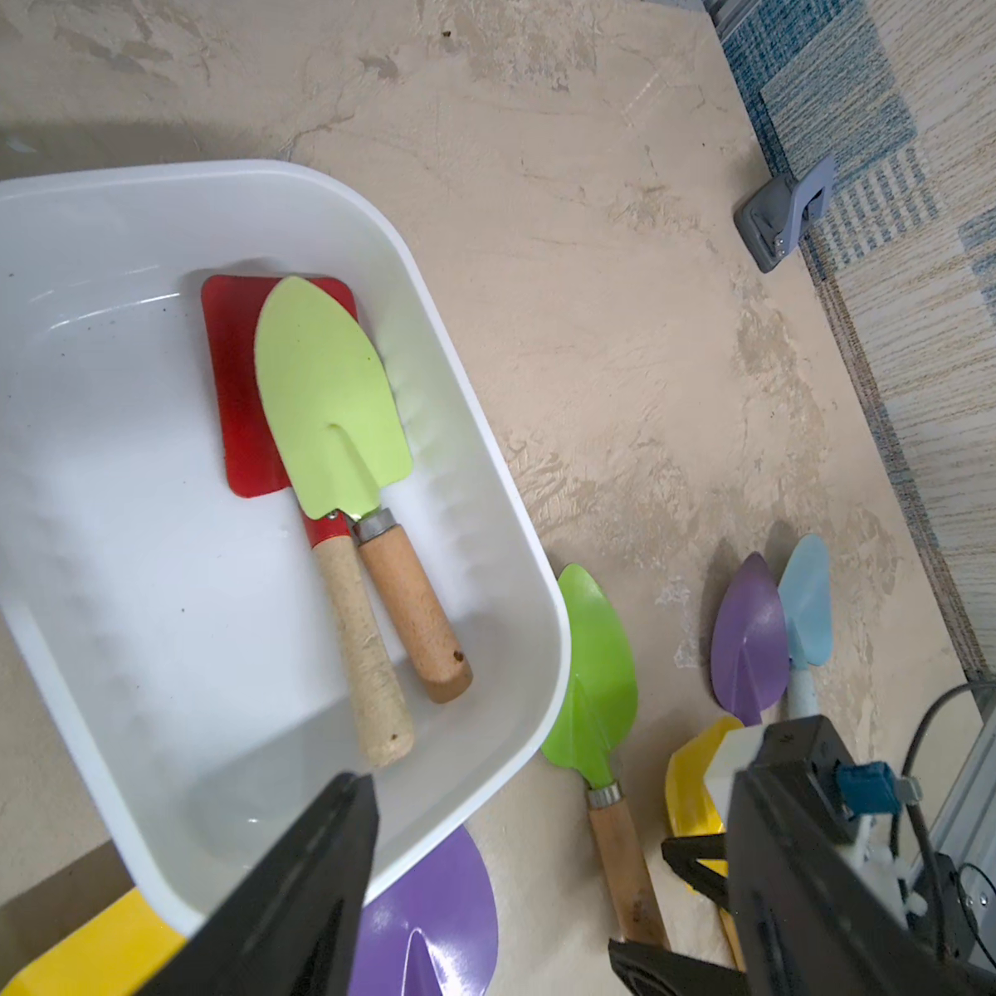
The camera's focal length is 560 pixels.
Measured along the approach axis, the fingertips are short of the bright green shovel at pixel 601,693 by 6.7 inches.
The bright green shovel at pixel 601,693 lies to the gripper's right.
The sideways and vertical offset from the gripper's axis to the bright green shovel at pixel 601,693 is 1.0 inches to the right and 6.1 inches down.
